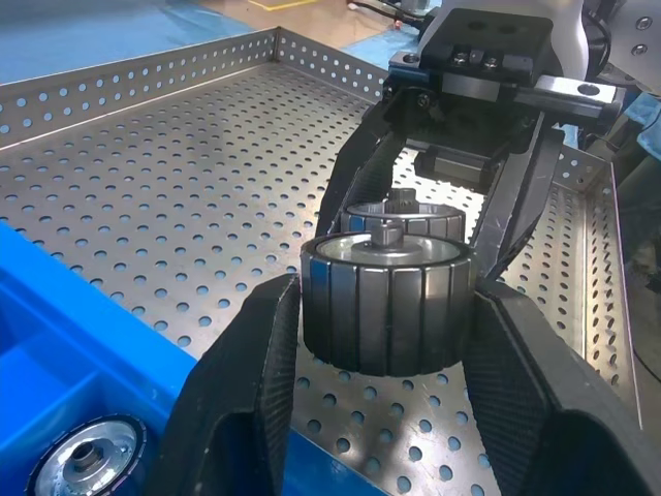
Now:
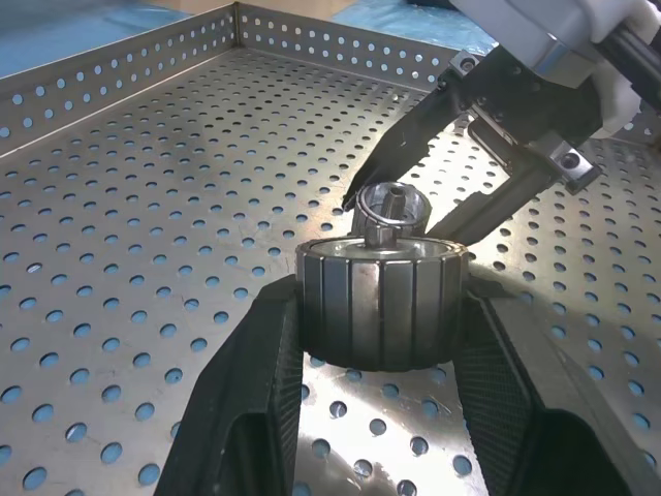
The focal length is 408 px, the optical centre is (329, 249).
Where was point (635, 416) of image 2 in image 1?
hidden
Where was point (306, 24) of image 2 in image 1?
[332, 53]
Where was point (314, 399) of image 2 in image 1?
hidden
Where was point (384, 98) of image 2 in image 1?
hidden
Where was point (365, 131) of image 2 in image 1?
hidden
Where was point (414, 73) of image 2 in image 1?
hidden
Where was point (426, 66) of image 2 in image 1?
hidden
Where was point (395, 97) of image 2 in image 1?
hidden
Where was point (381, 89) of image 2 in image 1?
hidden
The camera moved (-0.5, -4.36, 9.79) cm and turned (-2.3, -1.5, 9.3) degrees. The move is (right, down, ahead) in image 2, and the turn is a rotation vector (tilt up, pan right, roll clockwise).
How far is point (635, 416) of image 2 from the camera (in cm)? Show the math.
Same point in image 1: hidden, so can't triangulate
Estimated depth ≈ 15.3 cm
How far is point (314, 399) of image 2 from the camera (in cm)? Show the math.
Same point in image 1: hidden, so can't triangulate
Estimated depth ≈ 14.7 cm
